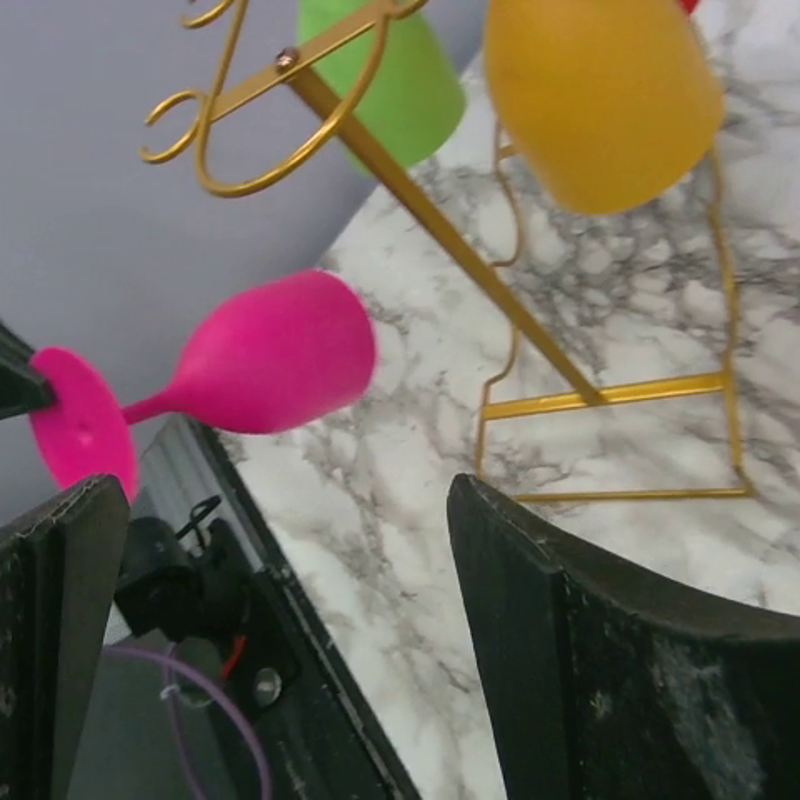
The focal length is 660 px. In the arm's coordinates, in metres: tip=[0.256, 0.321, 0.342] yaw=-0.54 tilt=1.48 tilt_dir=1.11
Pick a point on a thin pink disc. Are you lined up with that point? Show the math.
Thin pink disc: at (82, 437)
Where the gripper would land if lowered straight down: (698, 683)
Error right in the picture: about -0.128 m
Error up in the picture: about 0.071 m
Picture right, in the arm's axes = (cos(yaw), sin(yaw)) = (cos(-0.54), sin(-0.54)) = (0.858, -0.514)
Picture up, in the arm's axes = (-sin(yaw), cos(yaw)) = (0.514, 0.858)
Move = error right * picture right + error up * picture up = -0.128 * (0.858, -0.514) + 0.071 * (0.514, 0.858) = (-0.073, 0.127) m
New position = tip + move = (0.256, 0.321) + (-0.073, 0.127) = (0.183, 0.448) m
Distance to move = sqrt((-0.073)^2 + 0.127^2) = 0.146 m
Lined up (within 0.02 m)? 0.146 >= 0.02, so no
